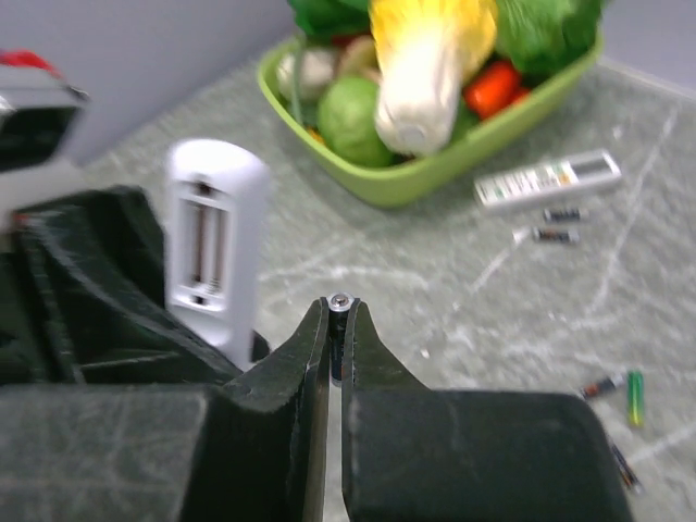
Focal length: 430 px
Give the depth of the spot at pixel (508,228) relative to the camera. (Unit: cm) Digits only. 44.7
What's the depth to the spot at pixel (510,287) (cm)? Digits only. 41.1
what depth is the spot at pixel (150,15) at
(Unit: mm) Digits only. 577
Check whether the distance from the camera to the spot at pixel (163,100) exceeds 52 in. No.
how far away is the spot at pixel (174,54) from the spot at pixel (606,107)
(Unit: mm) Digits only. 598
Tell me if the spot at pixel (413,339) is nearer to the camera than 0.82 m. Yes.
